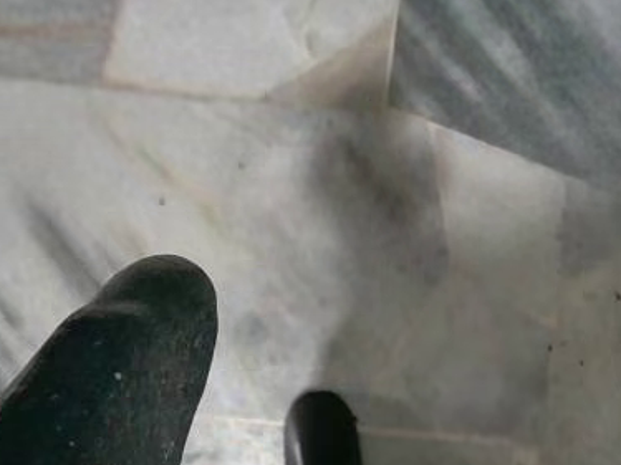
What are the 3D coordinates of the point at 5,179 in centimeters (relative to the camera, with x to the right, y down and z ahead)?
(-29.9, -5.2, 69.7)

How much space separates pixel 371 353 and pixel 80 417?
592 mm

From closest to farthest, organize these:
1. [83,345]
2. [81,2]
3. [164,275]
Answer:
[83,345] < [164,275] < [81,2]

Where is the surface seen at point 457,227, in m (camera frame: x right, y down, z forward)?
(0.147, -0.005, 0.657)

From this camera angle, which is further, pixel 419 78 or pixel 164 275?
pixel 419 78

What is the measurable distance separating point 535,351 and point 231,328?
0.295 metres

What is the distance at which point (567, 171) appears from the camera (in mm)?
661

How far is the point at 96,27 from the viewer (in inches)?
28.22

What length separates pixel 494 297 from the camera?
64.3 centimetres

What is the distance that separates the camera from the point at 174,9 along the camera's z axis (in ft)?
2.341

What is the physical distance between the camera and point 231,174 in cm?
67.9

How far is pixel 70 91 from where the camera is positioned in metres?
0.707

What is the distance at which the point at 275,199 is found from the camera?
2.204ft

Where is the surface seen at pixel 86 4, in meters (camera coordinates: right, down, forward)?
(-0.229, -0.236, 0.722)

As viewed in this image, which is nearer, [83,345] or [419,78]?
[83,345]

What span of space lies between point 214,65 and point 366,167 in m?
0.189

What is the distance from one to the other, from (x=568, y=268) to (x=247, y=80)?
375mm

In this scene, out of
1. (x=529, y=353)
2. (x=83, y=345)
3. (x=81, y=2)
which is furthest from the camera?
(x=81, y=2)

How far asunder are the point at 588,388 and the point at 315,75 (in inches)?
16.26

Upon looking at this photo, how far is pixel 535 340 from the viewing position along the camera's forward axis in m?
0.634

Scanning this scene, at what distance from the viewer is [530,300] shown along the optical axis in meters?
0.641

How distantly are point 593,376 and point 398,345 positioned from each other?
193 mm

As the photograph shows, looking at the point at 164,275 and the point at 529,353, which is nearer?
the point at 164,275
